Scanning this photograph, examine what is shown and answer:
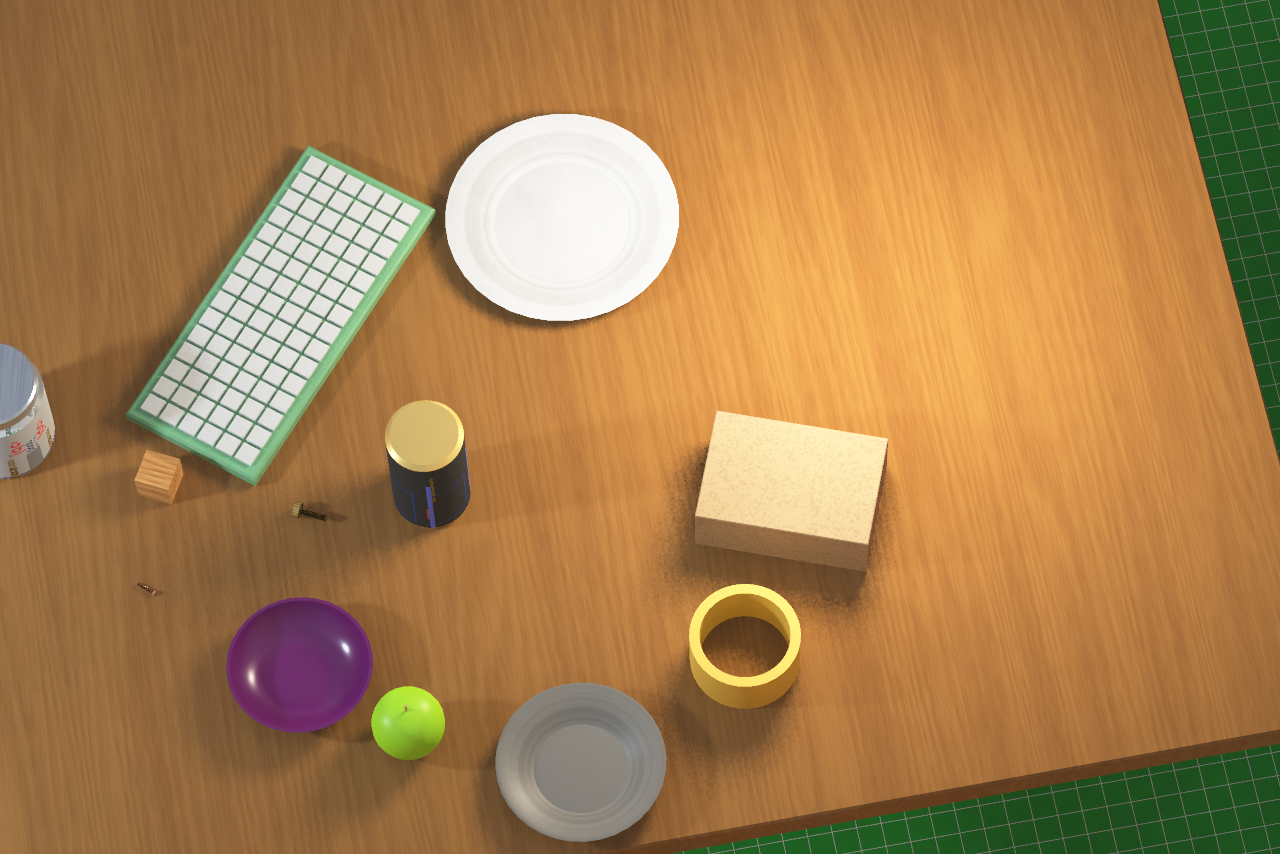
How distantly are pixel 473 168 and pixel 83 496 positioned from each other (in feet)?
1.480

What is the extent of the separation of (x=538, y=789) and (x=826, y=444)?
1.253 feet

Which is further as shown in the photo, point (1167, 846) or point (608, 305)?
point (1167, 846)

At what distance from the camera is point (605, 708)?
433.2 centimetres

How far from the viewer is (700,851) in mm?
5129

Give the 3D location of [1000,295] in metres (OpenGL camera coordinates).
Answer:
(0.313, 0.114, -4.505)

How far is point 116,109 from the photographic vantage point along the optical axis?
460.1 centimetres

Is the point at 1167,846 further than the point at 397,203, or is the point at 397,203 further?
the point at 1167,846

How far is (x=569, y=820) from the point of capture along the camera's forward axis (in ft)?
14.084

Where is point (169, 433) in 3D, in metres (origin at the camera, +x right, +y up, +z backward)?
(-0.403, -0.006, -4.448)

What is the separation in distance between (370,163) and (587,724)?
57.0 centimetres

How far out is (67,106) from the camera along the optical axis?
15.104 feet

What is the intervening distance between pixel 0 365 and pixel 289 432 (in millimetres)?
257

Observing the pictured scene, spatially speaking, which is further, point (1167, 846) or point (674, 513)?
point (1167, 846)

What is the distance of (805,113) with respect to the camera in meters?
4.586

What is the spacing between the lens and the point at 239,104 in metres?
4.601

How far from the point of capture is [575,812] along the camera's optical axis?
14.113 ft
